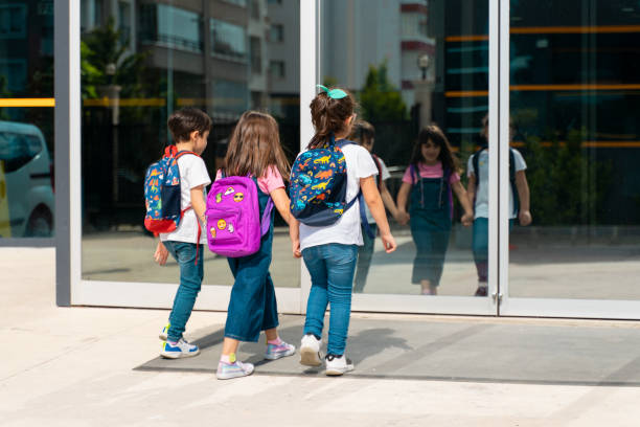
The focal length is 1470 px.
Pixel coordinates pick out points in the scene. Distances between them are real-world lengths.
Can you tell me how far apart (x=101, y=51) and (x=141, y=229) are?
5.84 ft

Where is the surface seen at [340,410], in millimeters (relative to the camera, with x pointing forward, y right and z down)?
(7250, 100, 969)

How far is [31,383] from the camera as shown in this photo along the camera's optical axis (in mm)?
8331

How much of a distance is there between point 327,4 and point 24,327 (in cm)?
349

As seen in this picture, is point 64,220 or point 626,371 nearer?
point 626,371

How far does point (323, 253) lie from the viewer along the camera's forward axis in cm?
836

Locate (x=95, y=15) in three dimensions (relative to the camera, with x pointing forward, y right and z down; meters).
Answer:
(12.80, -1.95, -1.72)

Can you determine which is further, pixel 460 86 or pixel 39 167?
pixel 39 167

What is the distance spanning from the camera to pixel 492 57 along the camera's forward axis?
11.4m

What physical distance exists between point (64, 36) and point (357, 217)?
4691 mm

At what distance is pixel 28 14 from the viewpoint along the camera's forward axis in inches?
850

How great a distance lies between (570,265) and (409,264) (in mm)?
1334

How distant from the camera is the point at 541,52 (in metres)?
12.6

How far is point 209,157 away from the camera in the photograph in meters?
12.5

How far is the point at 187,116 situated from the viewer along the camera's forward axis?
9183 millimetres

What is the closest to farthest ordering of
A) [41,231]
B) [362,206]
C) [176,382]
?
[176,382] → [362,206] → [41,231]

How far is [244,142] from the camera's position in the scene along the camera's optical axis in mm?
8518

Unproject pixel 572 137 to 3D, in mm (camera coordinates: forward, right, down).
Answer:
(12935, 2215, -665)

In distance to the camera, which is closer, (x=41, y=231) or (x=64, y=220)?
(x=64, y=220)

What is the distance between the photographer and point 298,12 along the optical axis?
38.7ft

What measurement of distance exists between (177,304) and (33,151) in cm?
1275

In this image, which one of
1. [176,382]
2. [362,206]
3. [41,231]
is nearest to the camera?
[176,382]

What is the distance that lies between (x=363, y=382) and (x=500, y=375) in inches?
31.5
